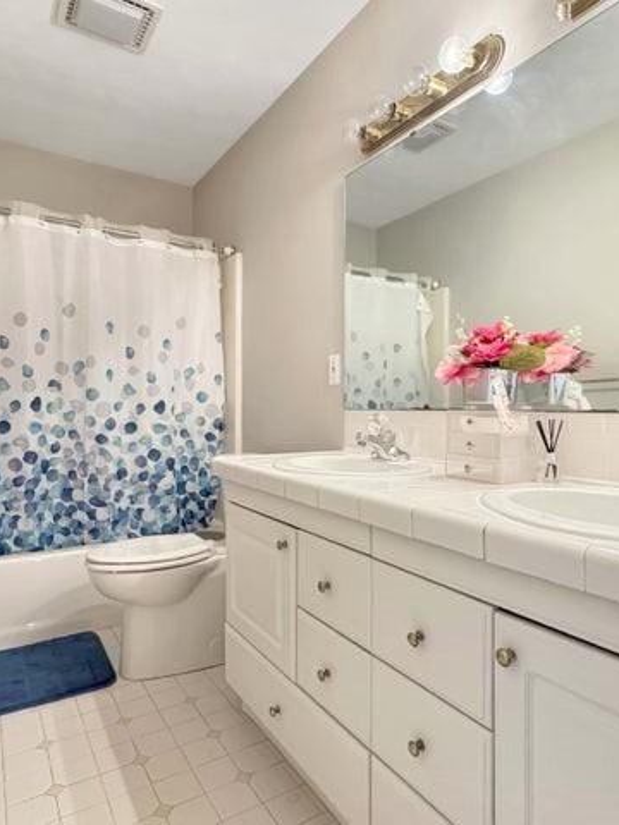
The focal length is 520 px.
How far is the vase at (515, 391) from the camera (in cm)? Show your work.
Edge pixels: (460, 388), (565, 392)
Actual size ≈ 25.4 cm
Apparent size = √((565 − 460)² + (392 − 388)²) = 105 px
Depth = focal length × actual size / apparent size = 520 × 25.4 / 105 = 125.8 cm
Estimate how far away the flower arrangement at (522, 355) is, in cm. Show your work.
Edge pixels: (439, 363), (590, 356)
Actual size ≈ 35.5 cm
Apparent size = √((590 − 439)² + (363 − 356)²) = 151 px
Depth = focal length × actual size / apparent size = 520 × 35.5 / 151 = 122.3 cm
